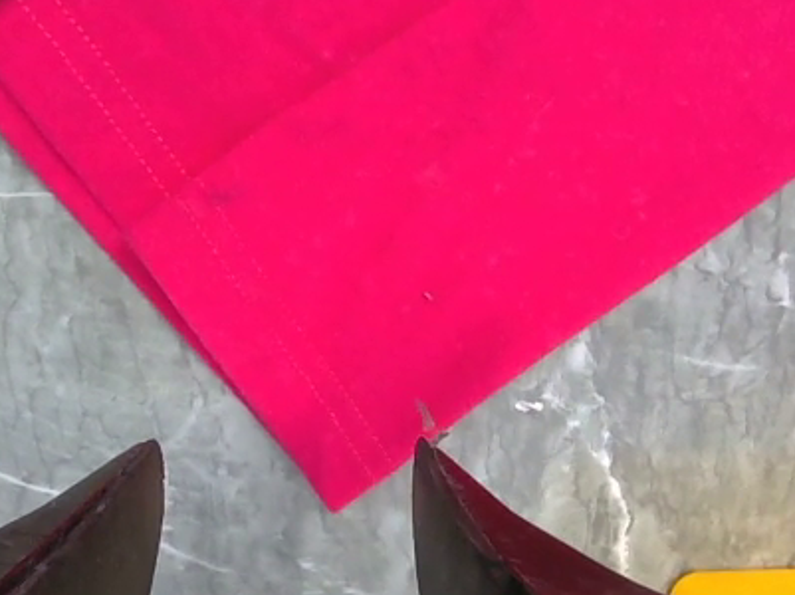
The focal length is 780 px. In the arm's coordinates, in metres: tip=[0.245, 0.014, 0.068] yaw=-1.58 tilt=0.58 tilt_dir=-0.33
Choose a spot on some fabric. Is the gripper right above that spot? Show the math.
Fabric: at (385, 137)
Where the gripper would land: (250, 375)
Gap right in the image ≈ 0.035 m
Gap up in the image ≈ 0.057 m
Image right, in the arm's axes = (cos(yaw), sin(yaw)) = (cos(-1.58), sin(-1.58)) = (-0.009, -1.000)
Image up, in the arm's axes = (-sin(yaw), cos(yaw)) = (1.000, -0.009)
Move = gap right × image right + gap up × image up = 0.035 × (-0.009, -1.000) + 0.057 × (1.000, -0.009) = (0.057, -0.036) m
New position = tip + move = (0.245, 0.014) + (0.057, -0.036) = (0.302, -0.022) m
Distance to move = √(0.057² + (-0.036)²) = 0.067 m
Lined up (within 0.02 m)? 0.067 ≥ 0.02, so no
